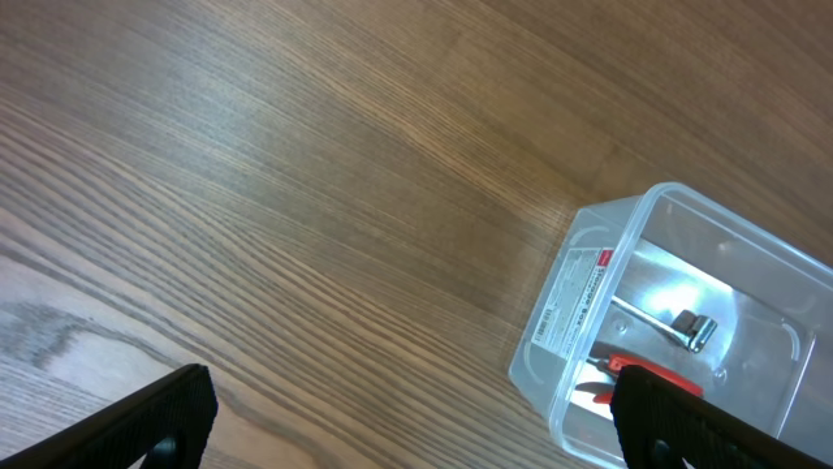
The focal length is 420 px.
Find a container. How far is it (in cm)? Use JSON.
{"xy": [660, 252], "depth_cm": 37.6}
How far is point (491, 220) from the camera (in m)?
0.35
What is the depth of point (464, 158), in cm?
34.1
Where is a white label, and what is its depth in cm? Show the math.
Pixel: (582, 271)
Opposite edges: (548, 350), (592, 248)
Size in the image = √((592 - 548)² + (350 - 248)²) = 111 px
Real size ≈ 7.8 cm
Distance = focal length · real size / size in the image = 420 · 7.8 / 111 = 29.5 cm
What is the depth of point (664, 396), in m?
0.08
